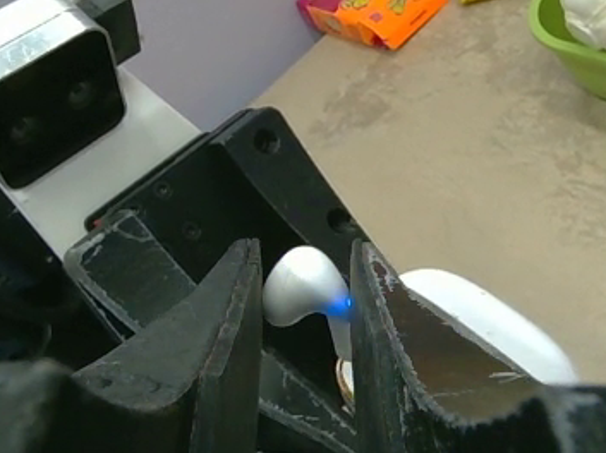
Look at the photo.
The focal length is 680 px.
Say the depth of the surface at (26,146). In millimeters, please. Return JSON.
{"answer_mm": 182}
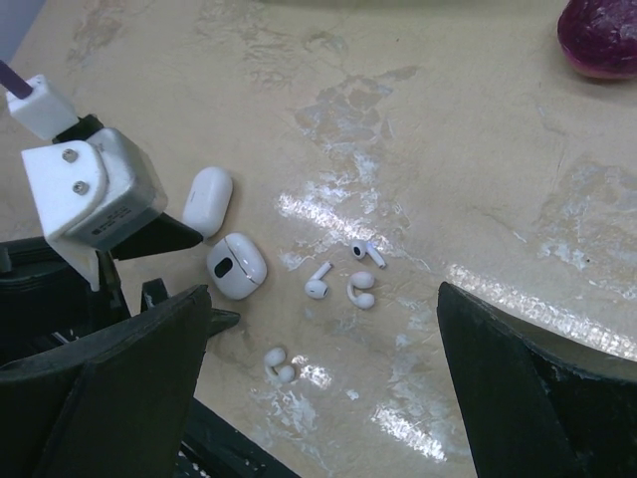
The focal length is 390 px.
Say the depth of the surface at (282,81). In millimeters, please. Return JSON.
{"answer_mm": 381}
